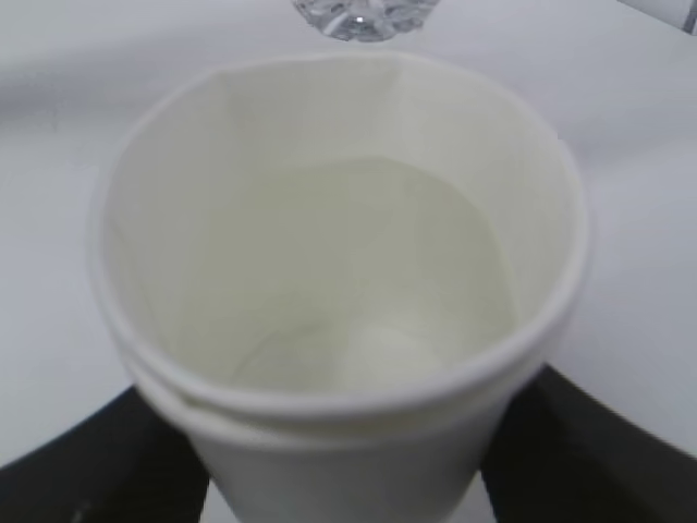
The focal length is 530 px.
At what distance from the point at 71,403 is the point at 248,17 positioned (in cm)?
36.0

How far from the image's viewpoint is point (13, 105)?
0.378 meters

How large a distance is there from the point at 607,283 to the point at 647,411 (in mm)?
63

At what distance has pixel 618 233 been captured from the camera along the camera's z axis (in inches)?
10.56

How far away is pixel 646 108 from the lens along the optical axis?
1.130 feet

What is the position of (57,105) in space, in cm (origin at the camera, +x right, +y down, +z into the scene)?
(-20.5, -9.5, 37.5)

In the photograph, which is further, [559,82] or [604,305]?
[559,82]

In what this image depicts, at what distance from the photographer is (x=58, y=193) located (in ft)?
1.001

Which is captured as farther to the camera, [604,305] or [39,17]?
[39,17]

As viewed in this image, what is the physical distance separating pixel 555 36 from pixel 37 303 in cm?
39.5

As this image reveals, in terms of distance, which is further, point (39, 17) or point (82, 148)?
point (39, 17)

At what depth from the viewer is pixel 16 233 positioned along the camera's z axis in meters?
0.283

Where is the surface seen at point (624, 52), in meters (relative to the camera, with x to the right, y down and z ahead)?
(0.200, -0.138, 0.395)

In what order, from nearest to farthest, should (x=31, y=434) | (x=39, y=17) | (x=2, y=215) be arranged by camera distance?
1. (x=31, y=434)
2. (x=2, y=215)
3. (x=39, y=17)

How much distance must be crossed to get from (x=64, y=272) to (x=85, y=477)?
222 mm

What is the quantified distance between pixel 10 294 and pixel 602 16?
1.496 feet

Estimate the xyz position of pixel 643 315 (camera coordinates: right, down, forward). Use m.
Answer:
(0.126, 0.032, 0.233)

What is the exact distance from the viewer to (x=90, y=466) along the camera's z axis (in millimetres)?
69

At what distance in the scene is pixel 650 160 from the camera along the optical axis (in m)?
0.307

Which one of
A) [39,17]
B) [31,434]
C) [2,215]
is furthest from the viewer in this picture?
[39,17]

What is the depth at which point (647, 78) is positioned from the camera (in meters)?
0.370

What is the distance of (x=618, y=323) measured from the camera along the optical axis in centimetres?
23.1

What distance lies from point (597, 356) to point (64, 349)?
222mm
